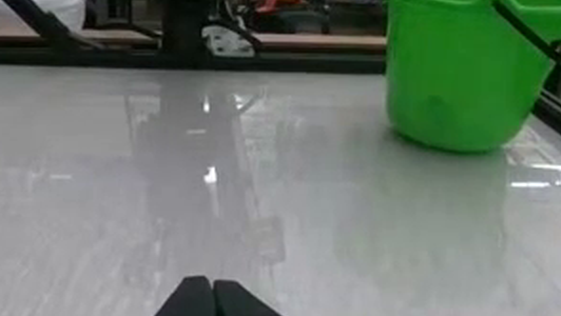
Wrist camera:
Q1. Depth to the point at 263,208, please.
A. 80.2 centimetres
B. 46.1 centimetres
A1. B.

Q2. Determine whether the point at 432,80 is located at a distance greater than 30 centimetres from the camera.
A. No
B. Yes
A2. B.

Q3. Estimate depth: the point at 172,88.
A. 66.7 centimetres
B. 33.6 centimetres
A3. A.

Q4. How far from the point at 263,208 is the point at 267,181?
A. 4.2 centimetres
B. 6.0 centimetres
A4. A.

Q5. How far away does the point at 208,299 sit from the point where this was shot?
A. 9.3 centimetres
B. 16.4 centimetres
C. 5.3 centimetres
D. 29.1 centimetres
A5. A.

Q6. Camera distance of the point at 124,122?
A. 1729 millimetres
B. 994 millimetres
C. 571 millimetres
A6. C.

